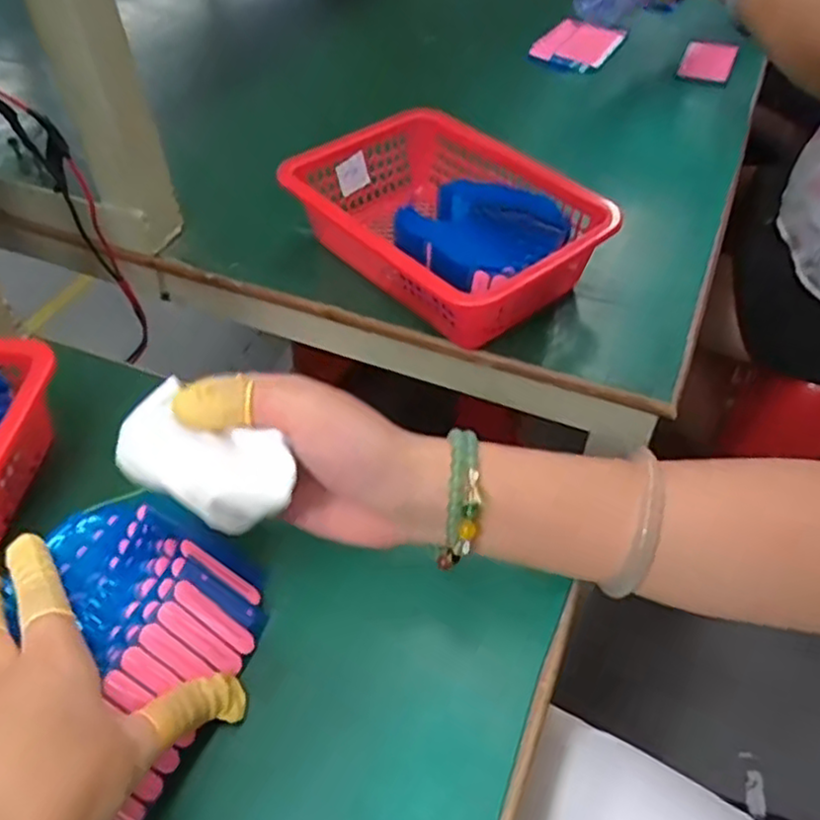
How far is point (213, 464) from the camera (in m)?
0.290
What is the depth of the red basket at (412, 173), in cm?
52.1
